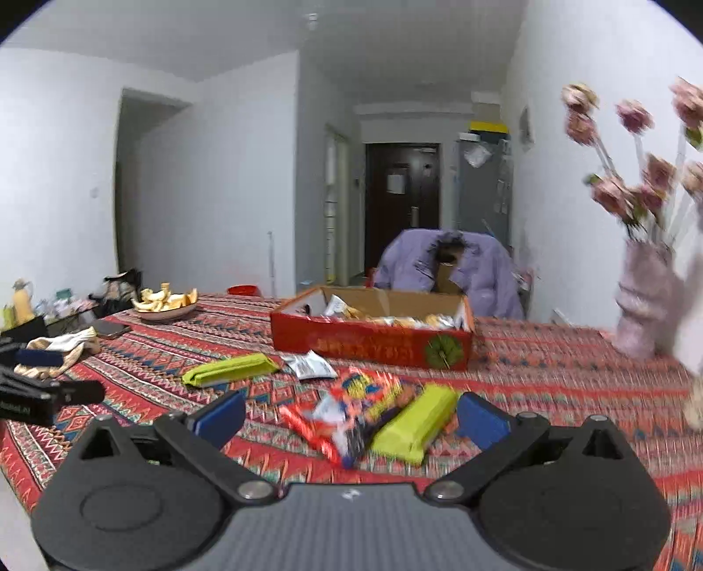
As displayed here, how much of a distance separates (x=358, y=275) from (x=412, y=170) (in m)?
1.814

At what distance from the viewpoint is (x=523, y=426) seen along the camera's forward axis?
8.0 centimetres

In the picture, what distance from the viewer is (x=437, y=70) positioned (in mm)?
2703

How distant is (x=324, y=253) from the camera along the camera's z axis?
146.47 inches

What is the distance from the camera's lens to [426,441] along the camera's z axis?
30.7 centimetres

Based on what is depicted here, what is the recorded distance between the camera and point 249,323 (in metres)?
0.689

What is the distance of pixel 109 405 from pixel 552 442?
0.485 m

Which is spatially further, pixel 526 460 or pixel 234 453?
pixel 234 453

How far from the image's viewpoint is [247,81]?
2570 millimetres

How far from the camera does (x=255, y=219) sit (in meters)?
2.983

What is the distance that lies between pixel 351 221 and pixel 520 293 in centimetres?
303.7

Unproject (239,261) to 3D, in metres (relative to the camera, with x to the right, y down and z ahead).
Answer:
(-1.173, -0.571, 3.169)

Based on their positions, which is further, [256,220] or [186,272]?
[186,272]

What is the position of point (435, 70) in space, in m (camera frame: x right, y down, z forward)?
(0.880, -2.683, 2.723)

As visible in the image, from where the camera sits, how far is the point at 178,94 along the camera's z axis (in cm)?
256.3

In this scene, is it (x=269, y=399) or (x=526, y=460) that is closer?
(x=526, y=460)

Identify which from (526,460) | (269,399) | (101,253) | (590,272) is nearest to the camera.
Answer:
(526,460)

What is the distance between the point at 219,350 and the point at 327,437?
0.331m

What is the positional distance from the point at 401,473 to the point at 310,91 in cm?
351.2

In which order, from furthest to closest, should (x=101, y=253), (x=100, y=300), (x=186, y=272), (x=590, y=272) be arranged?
1. (x=186, y=272)
2. (x=101, y=253)
3. (x=100, y=300)
4. (x=590, y=272)

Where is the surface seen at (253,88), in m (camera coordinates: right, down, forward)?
(-1.006, -2.295, 2.574)

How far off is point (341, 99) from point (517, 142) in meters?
2.428

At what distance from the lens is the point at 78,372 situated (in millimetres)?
419
